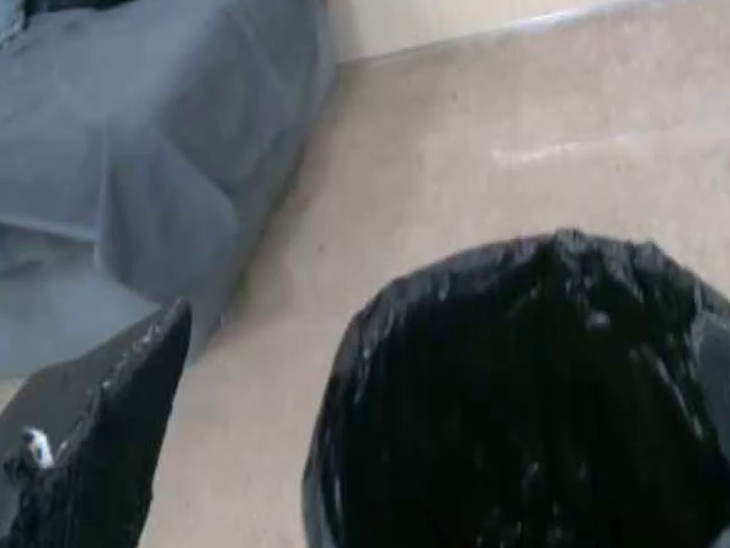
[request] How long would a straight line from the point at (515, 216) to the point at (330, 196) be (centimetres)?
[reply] 33.1 cm
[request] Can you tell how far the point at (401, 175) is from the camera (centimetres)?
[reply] 101.4 cm
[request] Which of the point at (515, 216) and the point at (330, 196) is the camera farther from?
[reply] the point at (330, 196)
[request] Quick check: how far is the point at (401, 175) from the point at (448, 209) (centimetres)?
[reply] 13.2 cm
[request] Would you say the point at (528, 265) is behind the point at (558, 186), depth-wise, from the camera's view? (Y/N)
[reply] N
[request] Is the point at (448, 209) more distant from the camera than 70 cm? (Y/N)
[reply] Y
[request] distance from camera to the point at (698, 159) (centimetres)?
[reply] 81.3 cm
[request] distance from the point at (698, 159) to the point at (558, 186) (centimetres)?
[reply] 18.1 cm
